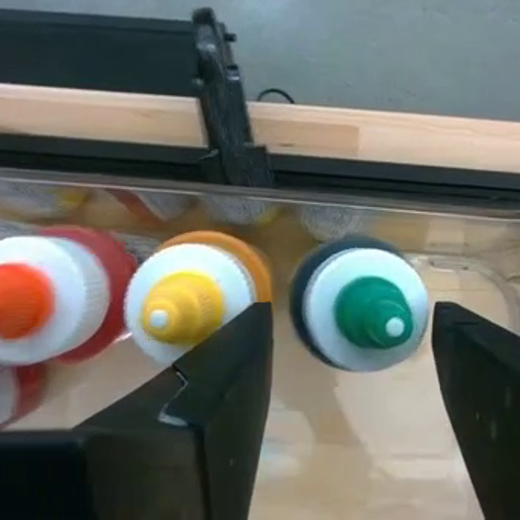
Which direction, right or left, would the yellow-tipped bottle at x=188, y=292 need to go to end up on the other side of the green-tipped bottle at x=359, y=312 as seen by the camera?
right

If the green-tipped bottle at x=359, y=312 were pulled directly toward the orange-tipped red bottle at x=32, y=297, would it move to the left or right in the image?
left

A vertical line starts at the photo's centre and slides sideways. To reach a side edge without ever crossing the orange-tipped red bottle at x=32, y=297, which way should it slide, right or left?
right

